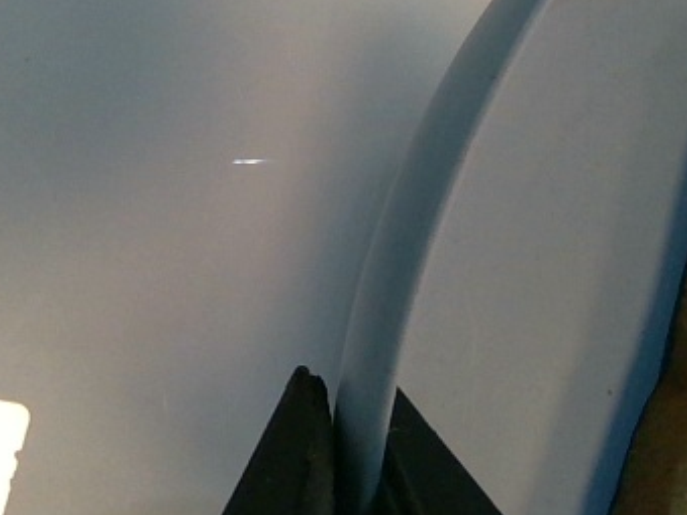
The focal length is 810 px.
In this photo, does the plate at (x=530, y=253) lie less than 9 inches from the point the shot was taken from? yep
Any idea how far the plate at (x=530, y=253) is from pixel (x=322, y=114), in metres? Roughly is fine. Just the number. 0.33
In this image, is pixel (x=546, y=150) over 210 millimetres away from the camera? nope
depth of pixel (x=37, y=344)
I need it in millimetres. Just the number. 341
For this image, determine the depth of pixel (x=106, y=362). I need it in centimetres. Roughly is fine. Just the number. 36
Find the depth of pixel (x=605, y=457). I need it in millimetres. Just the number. 145
